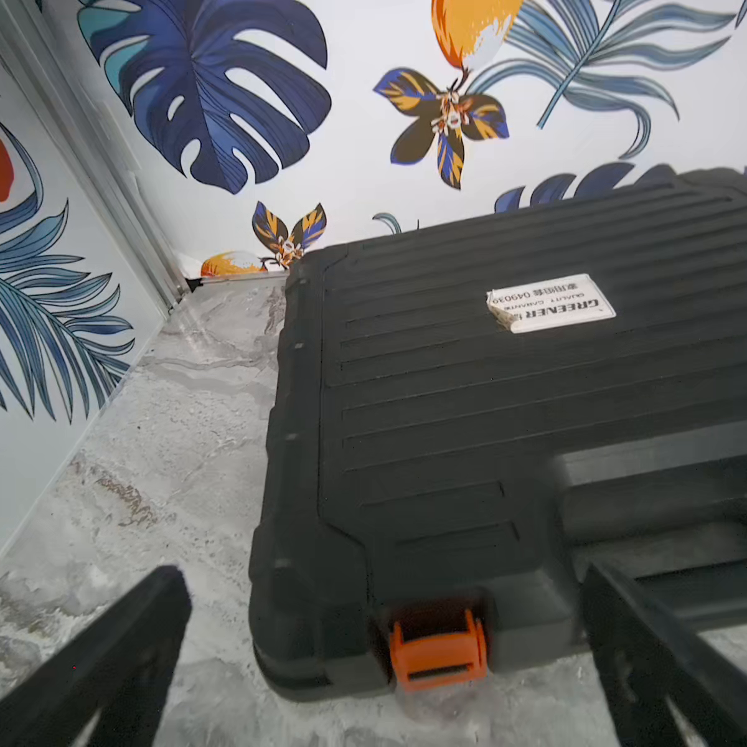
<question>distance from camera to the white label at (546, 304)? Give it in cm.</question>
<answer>24.7cm</answer>
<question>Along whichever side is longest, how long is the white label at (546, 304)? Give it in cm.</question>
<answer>6.6cm</answer>
